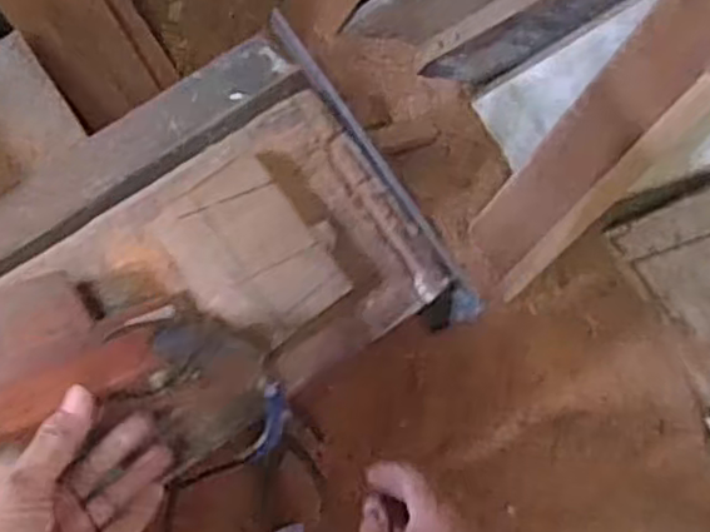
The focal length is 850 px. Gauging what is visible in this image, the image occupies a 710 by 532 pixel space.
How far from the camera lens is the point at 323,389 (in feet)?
4.423

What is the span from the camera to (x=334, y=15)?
128.2 cm

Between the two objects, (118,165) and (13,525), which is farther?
(118,165)

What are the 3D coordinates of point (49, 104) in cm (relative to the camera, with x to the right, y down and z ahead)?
(-32.8, -17.3, 87.5)

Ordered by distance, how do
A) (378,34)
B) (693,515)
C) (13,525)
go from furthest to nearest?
(693,515), (378,34), (13,525)

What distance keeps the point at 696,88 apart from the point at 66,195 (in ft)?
2.403

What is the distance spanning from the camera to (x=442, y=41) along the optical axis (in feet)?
4.317

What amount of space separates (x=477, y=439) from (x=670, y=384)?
1.153ft

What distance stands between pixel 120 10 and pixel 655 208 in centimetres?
84.0

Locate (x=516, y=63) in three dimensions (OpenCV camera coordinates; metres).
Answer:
(0.236, -0.304, 1.302)

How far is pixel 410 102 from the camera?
1.386 metres

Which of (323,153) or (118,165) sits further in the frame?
(118,165)

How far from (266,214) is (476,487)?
0.969 meters

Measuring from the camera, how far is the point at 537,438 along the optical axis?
151.5cm

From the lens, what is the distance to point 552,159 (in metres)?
1.256

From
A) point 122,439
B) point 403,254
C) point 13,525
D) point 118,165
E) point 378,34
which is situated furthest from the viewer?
point 378,34

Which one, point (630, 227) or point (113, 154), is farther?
point (630, 227)

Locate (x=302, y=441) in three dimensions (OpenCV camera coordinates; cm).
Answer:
(-8.7, 27.6, 134.2)

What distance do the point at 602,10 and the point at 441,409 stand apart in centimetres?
67.4

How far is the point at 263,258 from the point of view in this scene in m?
0.635

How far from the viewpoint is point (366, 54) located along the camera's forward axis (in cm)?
133.4

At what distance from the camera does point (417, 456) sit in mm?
1438

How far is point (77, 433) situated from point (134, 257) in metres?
0.215
